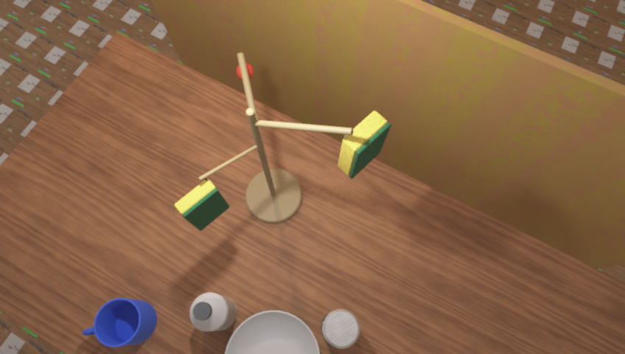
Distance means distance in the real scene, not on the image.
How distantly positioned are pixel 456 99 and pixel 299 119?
1.964ft

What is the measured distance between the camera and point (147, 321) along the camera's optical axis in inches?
30.74

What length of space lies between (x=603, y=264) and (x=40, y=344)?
1.932 m

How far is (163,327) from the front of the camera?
0.828 meters

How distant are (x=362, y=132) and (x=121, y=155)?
66.1 centimetres

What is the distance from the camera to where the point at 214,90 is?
1.018 metres

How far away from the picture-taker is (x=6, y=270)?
864 millimetres

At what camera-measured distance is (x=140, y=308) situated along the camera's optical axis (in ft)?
2.517

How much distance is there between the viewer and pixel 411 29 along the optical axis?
757 mm

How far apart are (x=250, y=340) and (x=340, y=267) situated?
0.235m

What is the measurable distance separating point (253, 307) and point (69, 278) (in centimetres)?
39.7

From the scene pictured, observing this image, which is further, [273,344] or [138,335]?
[273,344]

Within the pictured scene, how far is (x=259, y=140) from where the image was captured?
62.9cm

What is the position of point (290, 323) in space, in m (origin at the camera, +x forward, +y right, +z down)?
(0.812, -0.045, 0.294)

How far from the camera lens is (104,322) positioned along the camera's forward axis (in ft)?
2.561

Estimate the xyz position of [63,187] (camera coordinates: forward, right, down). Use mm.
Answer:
(928, -573, 25)

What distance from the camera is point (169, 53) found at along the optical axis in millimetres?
1961

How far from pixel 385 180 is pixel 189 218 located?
48.9 cm

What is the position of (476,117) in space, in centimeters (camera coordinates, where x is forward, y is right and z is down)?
(88.5, 35.9, -13.0)
